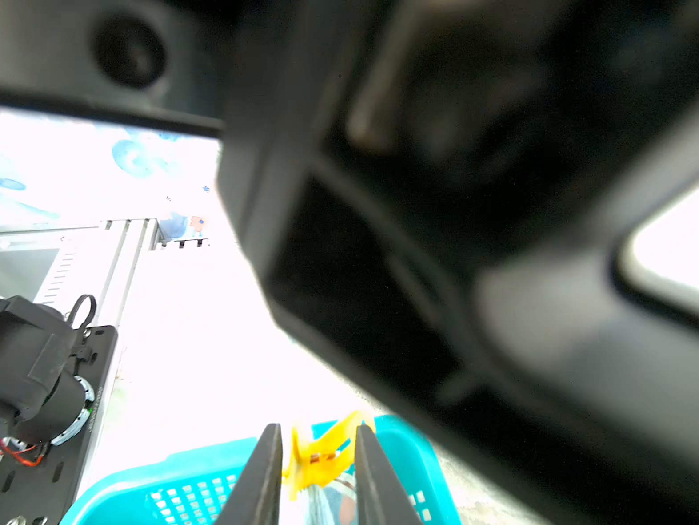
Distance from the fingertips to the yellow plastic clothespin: 1.2 centimetres.
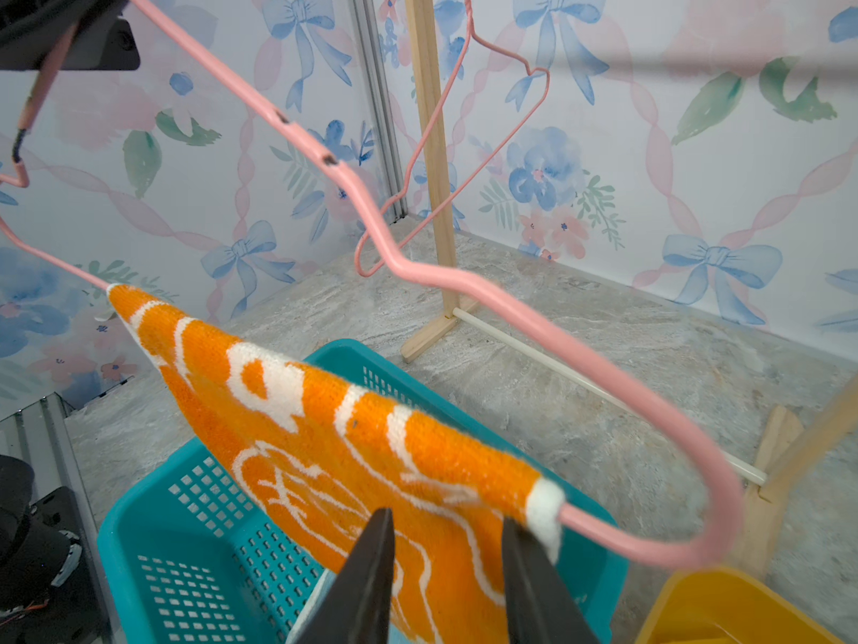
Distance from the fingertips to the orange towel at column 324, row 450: 5.4 centimetres.
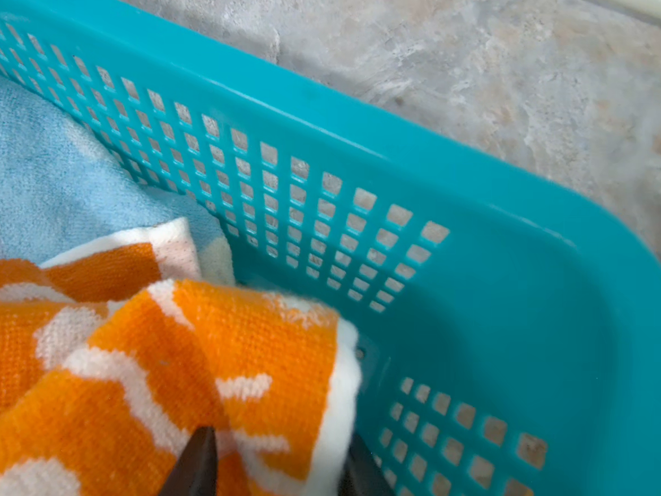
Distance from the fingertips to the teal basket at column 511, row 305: 7.2 centimetres.
